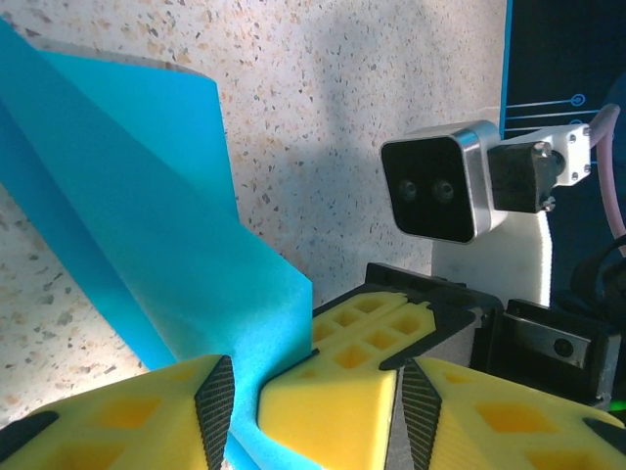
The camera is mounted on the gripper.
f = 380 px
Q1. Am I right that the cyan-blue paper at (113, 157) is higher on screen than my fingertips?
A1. yes

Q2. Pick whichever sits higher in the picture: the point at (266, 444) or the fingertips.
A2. the fingertips

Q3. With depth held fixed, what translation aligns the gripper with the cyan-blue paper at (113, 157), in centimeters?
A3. 4.9 left, then 4.8 up

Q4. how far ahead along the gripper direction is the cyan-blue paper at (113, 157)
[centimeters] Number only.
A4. 2.0

